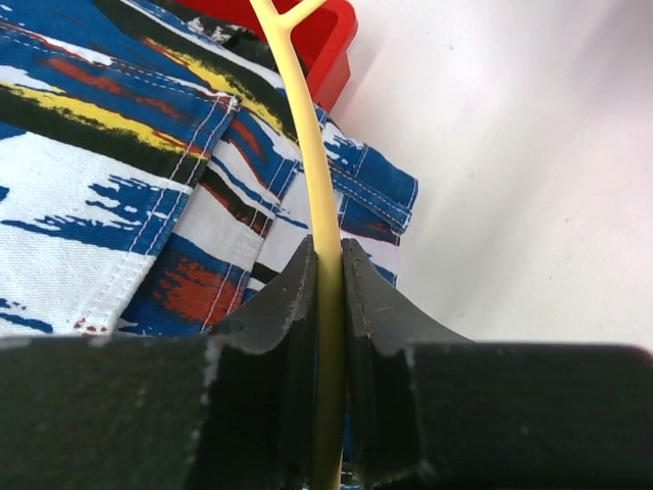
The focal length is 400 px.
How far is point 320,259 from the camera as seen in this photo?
4.68 inches

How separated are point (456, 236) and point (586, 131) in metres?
0.158

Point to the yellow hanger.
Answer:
[305, 132]

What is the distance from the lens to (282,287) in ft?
0.311

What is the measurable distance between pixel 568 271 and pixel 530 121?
0.152 m

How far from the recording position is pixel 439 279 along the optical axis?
0.354 metres

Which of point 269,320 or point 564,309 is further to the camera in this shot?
point 564,309

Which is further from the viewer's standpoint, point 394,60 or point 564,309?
point 394,60

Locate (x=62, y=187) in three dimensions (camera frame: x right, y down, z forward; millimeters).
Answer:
(-111, -29, 171)

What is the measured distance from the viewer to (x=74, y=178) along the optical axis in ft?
0.567

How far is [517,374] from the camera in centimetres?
3.6

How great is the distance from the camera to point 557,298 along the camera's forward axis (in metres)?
0.325

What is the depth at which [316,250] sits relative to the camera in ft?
0.398

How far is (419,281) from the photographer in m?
0.358

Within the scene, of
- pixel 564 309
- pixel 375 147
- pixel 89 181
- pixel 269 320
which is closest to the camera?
pixel 269 320

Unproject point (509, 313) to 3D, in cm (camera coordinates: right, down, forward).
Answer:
(15.3, 4.8, 33.0)

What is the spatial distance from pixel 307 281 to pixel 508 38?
44.9cm

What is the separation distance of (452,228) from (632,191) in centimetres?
15.3
